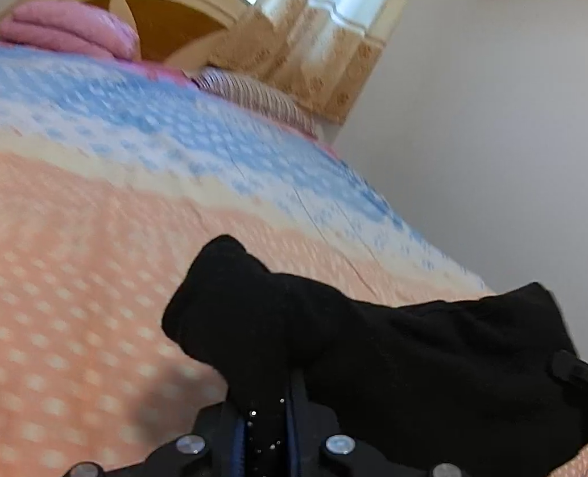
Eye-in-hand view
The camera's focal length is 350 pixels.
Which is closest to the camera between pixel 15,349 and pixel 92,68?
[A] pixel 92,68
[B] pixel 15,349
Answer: [B] pixel 15,349
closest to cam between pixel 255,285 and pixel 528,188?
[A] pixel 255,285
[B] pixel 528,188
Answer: [A] pixel 255,285
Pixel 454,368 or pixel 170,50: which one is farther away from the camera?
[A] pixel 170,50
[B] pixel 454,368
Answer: [A] pixel 170,50
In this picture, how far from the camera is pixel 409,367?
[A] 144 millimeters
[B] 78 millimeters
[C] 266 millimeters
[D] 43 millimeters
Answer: [A] 144 millimeters
